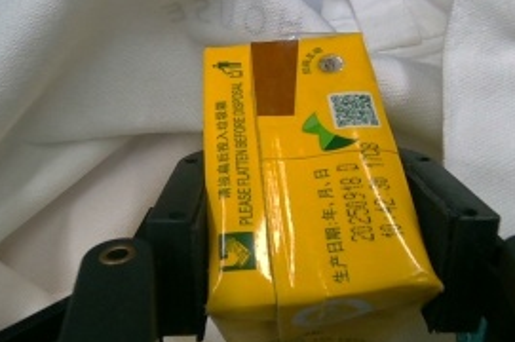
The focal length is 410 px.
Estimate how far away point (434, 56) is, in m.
0.18
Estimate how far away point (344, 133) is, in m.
0.08
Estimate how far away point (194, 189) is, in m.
0.08
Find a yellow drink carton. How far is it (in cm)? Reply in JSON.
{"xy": [322, 274], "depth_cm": 6.7}
